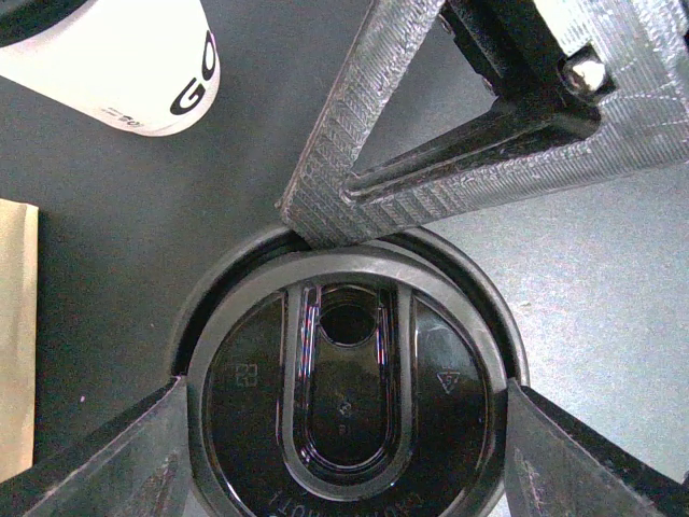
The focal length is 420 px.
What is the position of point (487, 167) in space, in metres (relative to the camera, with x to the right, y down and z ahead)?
(0.028, -0.018, 0.082)

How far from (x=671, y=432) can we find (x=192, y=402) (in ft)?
0.710

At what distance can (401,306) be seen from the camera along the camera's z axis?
89 millimetres

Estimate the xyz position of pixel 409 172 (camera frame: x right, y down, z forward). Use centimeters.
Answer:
(1.6, -2.2, 10.4)

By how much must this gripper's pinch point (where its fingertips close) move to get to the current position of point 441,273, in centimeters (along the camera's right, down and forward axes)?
(2.2, -3.0, 0.3)

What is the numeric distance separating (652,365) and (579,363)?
34mm

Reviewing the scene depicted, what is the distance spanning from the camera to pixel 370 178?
10.6 centimetres

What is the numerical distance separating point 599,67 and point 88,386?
22.5cm

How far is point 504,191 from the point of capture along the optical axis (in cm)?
8.3

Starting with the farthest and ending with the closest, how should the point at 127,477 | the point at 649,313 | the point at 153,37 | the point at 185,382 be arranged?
1. the point at 649,313
2. the point at 153,37
3. the point at 185,382
4. the point at 127,477

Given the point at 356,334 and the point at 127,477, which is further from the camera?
the point at 356,334

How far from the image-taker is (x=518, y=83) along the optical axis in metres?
0.104

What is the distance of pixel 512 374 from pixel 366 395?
35 millimetres

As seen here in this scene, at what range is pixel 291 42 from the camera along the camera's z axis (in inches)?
7.91

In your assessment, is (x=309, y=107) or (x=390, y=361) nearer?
(x=390, y=361)

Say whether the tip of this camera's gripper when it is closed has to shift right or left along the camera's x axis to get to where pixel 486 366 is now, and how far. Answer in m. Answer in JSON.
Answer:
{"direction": "right", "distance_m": 0.029}

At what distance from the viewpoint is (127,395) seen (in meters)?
0.196

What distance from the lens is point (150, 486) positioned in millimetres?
76

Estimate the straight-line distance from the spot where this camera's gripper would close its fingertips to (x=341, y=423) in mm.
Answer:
4

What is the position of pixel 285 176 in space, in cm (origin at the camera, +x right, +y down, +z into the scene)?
(-2.8, -4.0, 19.9)

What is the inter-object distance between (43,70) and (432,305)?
0.122 metres

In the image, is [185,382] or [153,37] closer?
[185,382]

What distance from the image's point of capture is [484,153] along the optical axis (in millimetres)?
96

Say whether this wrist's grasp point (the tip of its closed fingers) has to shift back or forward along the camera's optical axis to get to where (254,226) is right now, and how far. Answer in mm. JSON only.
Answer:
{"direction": "forward", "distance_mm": 102}

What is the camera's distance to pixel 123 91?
144 millimetres

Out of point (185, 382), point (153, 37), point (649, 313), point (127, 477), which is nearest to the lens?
point (127, 477)

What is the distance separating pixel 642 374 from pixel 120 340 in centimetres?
24.4
